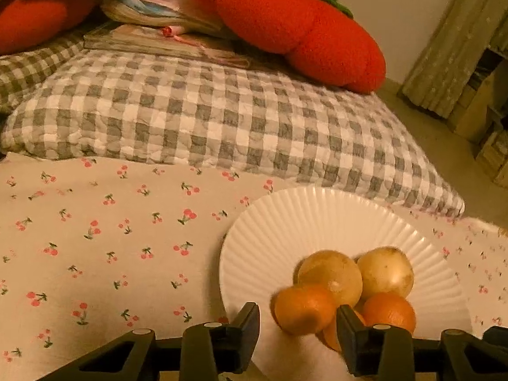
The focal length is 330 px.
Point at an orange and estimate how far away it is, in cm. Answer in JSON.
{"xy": [305, 309], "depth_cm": 20.6}
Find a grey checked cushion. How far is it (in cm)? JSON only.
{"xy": [220, 124], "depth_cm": 32.3}
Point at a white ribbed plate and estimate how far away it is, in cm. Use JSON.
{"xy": [308, 221], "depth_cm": 28.7}
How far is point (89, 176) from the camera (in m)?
0.274
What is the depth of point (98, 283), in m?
0.213
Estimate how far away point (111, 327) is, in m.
0.195
